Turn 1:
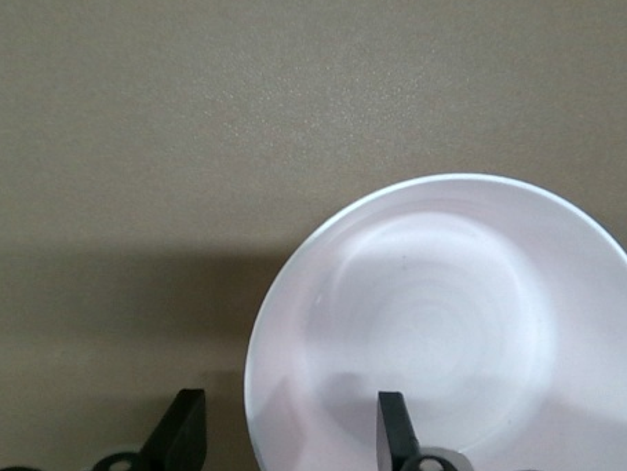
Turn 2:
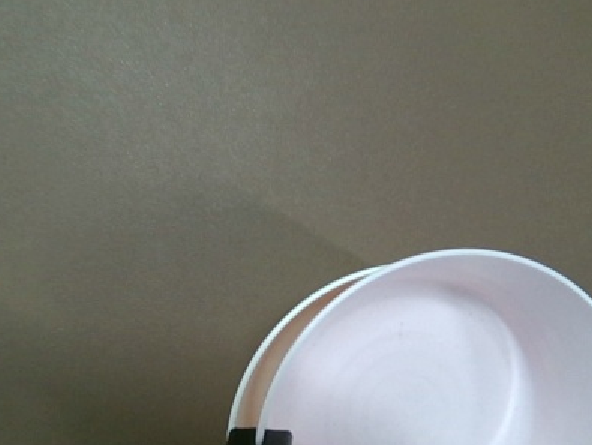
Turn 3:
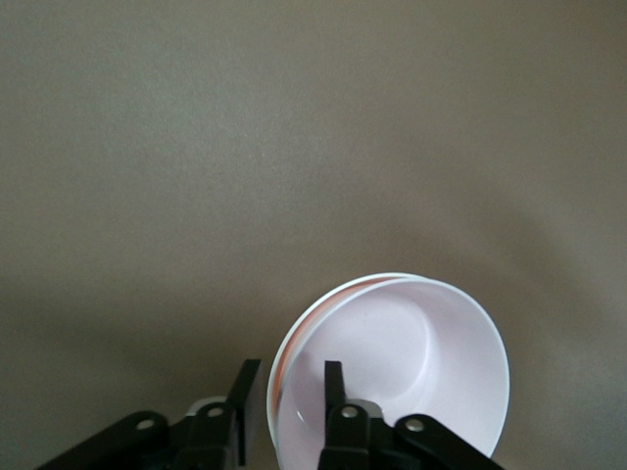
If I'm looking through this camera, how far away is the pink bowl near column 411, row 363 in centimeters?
21.9

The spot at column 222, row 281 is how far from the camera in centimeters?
21.4

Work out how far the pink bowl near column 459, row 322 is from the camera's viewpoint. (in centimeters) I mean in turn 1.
19.1

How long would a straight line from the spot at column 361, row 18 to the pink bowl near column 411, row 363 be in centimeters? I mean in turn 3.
20.7

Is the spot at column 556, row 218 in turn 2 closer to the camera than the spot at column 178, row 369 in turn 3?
Nope

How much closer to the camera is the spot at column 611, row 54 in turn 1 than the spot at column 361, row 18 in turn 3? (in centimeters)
4.2

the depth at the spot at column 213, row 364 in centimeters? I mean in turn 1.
19.1

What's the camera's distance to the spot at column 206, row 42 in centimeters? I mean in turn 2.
22.8

